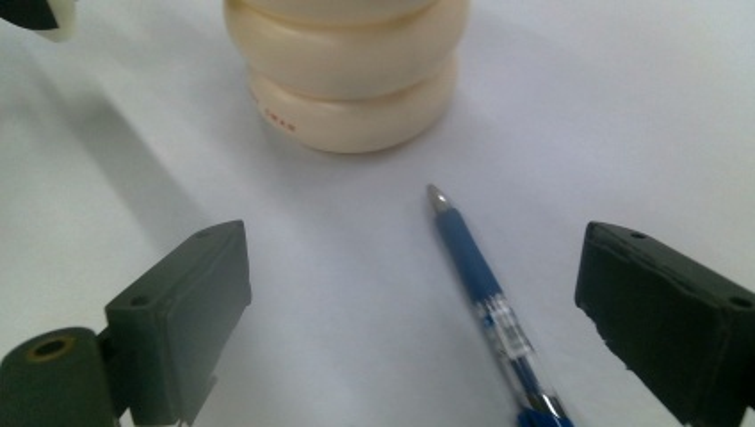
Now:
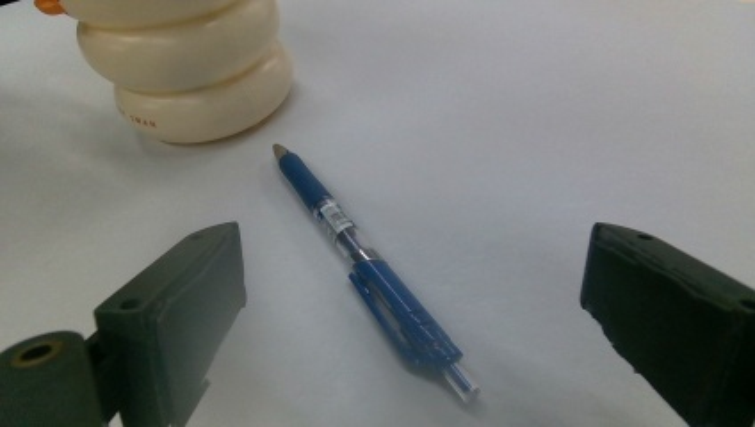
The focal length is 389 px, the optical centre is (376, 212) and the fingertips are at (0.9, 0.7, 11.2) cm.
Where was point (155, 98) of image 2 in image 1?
[301, 100]
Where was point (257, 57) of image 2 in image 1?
[431, 73]
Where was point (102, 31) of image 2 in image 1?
[257, 13]
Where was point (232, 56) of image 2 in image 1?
[408, 72]
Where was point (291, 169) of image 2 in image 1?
[448, 227]
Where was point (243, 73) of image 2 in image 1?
[411, 87]
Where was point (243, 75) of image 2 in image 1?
[411, 89]
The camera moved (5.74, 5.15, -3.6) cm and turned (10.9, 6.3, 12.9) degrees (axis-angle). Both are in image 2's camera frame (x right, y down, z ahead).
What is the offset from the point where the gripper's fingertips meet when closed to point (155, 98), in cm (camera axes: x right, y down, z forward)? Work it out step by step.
Same point in image 1: (301, 100)
Lens distortion: small
Without the rotation = (301, 100) rotated by (-10.9, -6.3, -12.9) degrees = (244, 198)
Disparity in y = 198 − 98 = 100 px
Pixels from centre = 198 − 212 = -14 px
Depth = (focal length × move down − pixels from centre × move ahead) / disparity = (389 × 5.15 − (-14) × (-3.6)) / 100 = (2003.35 − 50.4) / 100 = 1952.95 / 100 = 19.5 cm
Right of the camera = (x − centre x) × depth / focal length = (155 − 376) × 19.5 / 389 = -11.1 cm
Down from the camera = (y − centre y) × depth / focal length = (98 − 212) × 19.5 / 389 = -5.7 cm
From the fingertips = (right, down, depth) − fingertips = (-11.1, -5.7, 19.5) − (0.9, 0.7, 11.2) = (-12.0, -6.4, 8.3) cm
Is that point where the fingertips would close? no
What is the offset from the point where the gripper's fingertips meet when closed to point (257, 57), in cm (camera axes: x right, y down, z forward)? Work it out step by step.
Same point in image 1: (431, 73)
Lens distortion: small
Without the rotation = (431, 73) rotated by (-10.9, -6.3, -12.9) degrees = (364, 149)
Disparity in x = 364 − 257 = 107 px
Pixels from centre = 364 − 376 = -12 px
Depth = (focal length × move right − pixels from centre × move ahead) / disparity = (389 × 5.74 − (-12) × (-3.6)) / 107 = (2232.86 − 43.2) / 107 = 2189.66 / 107 = 20.5 cm
Right of the camera ≈ -6.4 cm
Down from the camera ≈ -8.3 cm
From the fingertips = (right, down, depth) − fingertips = (-6.4, -8.3, 20.5) − (0.9, 0.7, 11.2) = (-7.3, -9.0, 9.3) cm
Is that point where the fingertips would close? no
